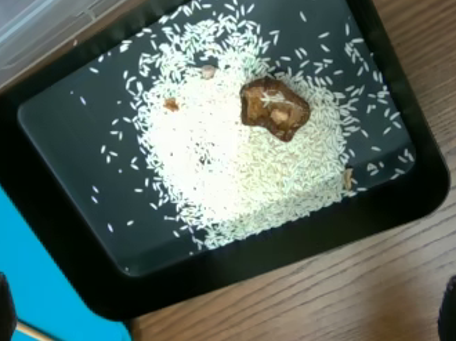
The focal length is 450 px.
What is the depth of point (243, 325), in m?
0.370
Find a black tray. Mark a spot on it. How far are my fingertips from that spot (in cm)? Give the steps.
Where the fingertips would meet: pixel (223, 299), depth: about 9.5 cm
Black tray: pixel (125, 293), depth: about 35.8 cm
Ahead = object depth - fingertip depth = 35.8 - 9.5 = 26.3 cm
Right of the fingertips: about -7.9 cm
Down from the fingertips: about 9.2 cm
Total distance = sqrt(ahead^2 + right^2 + down^2) = sqrt(26.3^2 + (-7.9)^2 + 9.2^2) = 29.0 cm
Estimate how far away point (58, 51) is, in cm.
31.4
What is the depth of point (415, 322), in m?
0.339
